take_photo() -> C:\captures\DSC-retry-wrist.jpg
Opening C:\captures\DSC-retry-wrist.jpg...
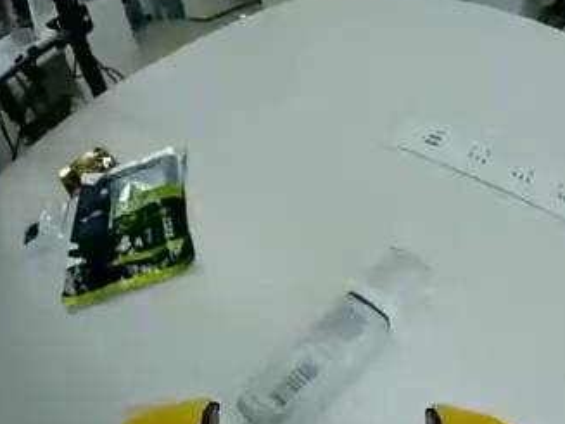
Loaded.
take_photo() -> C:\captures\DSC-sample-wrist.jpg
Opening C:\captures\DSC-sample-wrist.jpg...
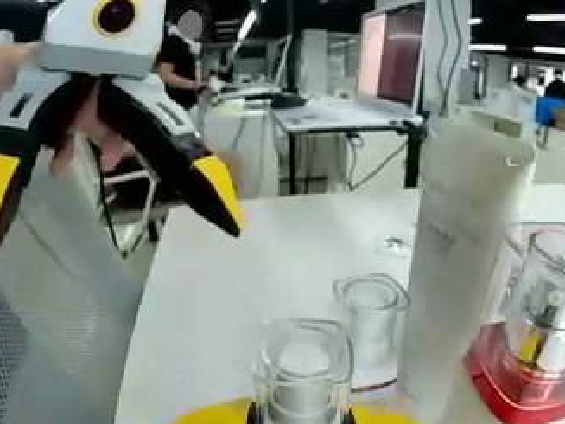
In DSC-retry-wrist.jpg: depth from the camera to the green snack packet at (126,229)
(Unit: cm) About 27.8 centimetres
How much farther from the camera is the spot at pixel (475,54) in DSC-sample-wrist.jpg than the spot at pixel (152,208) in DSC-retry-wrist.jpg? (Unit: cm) 429.2 centimetres
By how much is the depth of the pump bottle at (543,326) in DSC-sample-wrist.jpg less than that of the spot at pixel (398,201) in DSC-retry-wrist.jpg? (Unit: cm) 18.4 centimetres
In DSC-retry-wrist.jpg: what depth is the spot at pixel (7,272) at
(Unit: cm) About 27.8 centimetres
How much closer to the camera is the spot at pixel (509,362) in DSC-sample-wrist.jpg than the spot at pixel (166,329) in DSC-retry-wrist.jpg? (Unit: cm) 13.2 centimetres
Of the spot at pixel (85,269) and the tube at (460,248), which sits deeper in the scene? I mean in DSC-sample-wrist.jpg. The spot at pixel (85,269)
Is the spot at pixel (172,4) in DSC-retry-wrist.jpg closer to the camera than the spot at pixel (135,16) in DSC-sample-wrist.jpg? No
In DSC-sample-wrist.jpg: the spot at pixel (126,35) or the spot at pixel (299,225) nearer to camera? The spot at pixel (126,35)
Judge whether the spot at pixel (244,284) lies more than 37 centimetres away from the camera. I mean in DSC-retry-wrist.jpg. No
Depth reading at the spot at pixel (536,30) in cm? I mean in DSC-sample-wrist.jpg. About 387.2 centimetres
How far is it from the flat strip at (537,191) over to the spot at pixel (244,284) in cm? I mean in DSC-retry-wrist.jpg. About 24.2 centimetres
